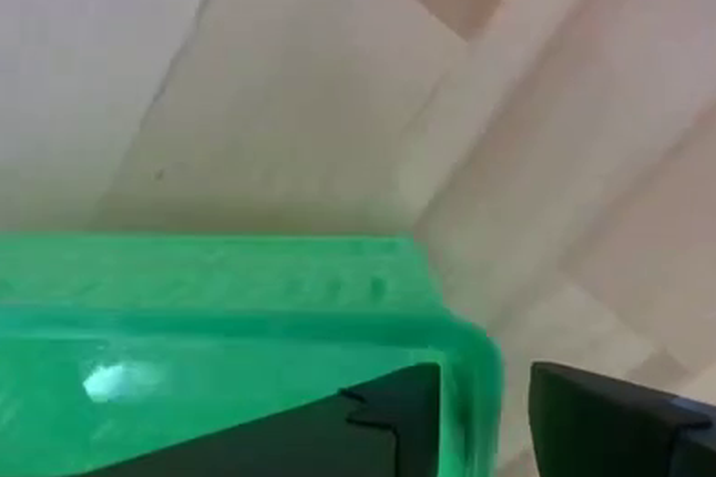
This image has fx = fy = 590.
> What's the distance from my viewpoint to the green basket seen at (53, 352)?
(A) 284 millimetres
(B) 498 millimetres
(C) 875 millimetres
(D) 162 millimetres
(D)
> The green basket seen at (53, 352) is to the right of the end effector, true?
(A) Yes
(B) No
(B)
